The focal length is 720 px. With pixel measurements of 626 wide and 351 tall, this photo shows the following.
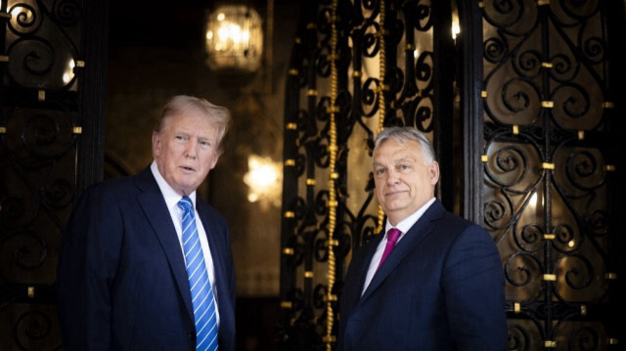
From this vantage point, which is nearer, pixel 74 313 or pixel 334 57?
pixel 74 313

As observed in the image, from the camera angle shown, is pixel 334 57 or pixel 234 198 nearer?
pixel 334 57

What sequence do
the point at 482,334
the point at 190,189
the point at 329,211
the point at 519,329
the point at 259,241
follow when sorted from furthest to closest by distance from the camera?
the point at 259,241 > the point at 329,211 > the point at 519,329 > the point at 190,189 > the point at 482,334

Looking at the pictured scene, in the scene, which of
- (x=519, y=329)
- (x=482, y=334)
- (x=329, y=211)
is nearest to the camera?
(x=482, y=334)

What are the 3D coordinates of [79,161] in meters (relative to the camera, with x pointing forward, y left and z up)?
(3.37, 1.09, 0.06)

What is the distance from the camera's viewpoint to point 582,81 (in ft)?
12.7

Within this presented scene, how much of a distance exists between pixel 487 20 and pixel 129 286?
7.40 feet

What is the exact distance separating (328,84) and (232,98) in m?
1.76

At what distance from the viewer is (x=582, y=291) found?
370cm

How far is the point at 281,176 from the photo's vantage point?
22.3 feet

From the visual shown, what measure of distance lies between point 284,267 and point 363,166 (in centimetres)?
131

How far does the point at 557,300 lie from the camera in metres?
3.63

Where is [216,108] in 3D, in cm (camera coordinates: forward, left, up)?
(285, 38, 27)

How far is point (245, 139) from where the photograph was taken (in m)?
6.97

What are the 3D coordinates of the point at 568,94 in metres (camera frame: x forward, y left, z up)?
(3.85, -1.37, 0.43)

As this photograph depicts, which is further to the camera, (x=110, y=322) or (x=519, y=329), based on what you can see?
(x=519, y=329)

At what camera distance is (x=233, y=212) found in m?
6.95

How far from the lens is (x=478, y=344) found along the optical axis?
7.55 ft

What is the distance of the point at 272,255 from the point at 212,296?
4.19 metres

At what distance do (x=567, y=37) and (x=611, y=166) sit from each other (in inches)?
28.3

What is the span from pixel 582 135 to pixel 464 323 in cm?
181

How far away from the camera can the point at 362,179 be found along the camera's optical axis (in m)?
4.90

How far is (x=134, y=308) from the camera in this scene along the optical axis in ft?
8.24
